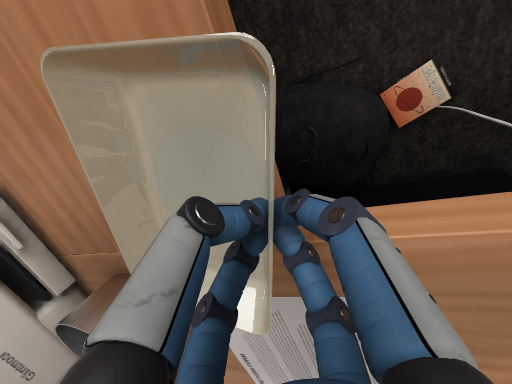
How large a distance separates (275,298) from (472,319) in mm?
151

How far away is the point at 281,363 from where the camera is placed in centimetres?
27.1

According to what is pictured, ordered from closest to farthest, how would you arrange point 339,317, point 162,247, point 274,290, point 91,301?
point 162,247
point 339,317
point 274,290
point 91,301

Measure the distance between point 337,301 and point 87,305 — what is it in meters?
0.27

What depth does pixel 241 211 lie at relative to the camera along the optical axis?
0.326 feet

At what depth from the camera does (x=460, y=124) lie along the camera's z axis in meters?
0.69

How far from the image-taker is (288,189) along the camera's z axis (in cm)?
92.2

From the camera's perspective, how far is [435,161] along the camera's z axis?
755 millimetres

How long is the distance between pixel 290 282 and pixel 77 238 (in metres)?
0.27

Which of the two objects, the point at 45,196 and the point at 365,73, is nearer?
the point at 45,196

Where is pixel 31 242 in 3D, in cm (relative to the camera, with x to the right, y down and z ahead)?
(-29.7, 6.7, 28.1)

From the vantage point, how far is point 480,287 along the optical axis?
0.14m

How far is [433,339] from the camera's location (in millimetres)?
38

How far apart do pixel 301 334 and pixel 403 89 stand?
77.5 centimetres

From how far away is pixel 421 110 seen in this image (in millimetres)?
685

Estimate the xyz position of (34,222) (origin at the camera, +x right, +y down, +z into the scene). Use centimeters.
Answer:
(-29.3, 4.0, 28.1)

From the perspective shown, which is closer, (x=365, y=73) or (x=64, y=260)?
(x=64, y=260)

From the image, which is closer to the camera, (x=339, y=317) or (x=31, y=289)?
(x=339, y=317)

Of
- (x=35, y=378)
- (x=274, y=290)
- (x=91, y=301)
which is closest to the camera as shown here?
(x=274, y=290)

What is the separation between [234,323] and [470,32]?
917 millimetres

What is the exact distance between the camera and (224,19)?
0.430 feet

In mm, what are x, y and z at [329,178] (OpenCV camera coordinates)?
(269, -49, 776)

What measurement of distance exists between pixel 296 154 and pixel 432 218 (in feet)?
2.03
